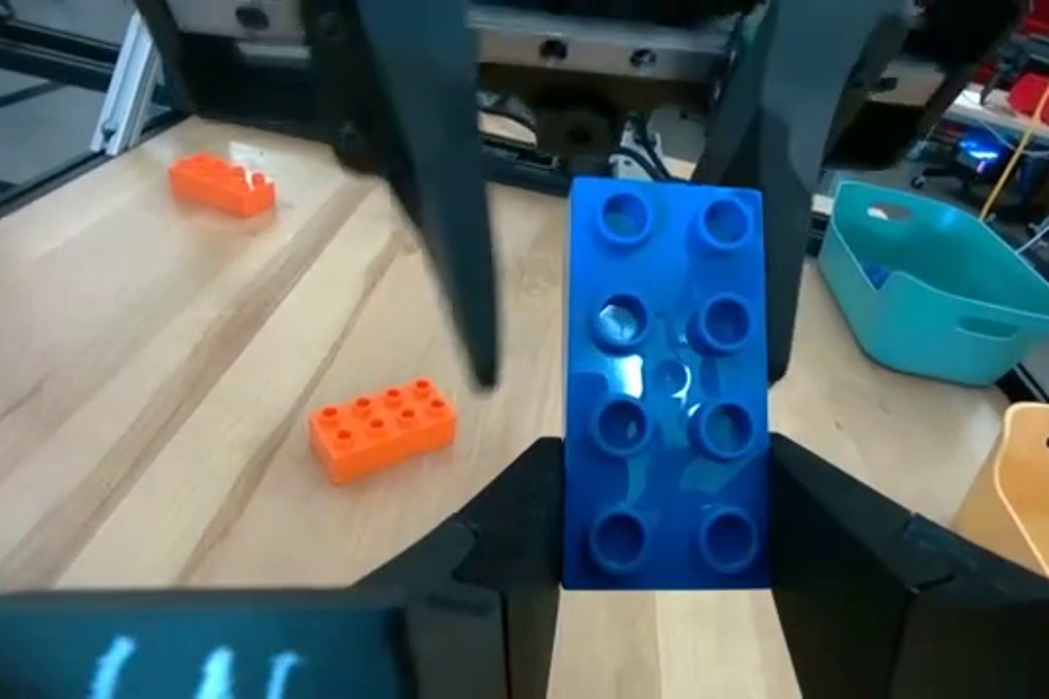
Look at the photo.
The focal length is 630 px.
Operator: If I stand where the camera is, which way do I move my hand to go from the orange-red block located at column 391, row 426 to the blue studded plastic brick located at column 667, row 433, right or left?
Robot: right
Operator: Suppose scene points in front of the lens get negative z values. Which object's z is the maximum of the two, the blue studded plastic brick located at column 667, row 433 or the orange-red block located at column 391, row 426?
Robot: the blue studded plastic brick
Operator: If motion from the orange-red block located at column 391, row 426's position to the blue studded plastic brick located at column 667, row 433's position continued one more equal step, would it end up to the right or left of the blue studded plastic brick located at column 667, row 433?
Robot: right
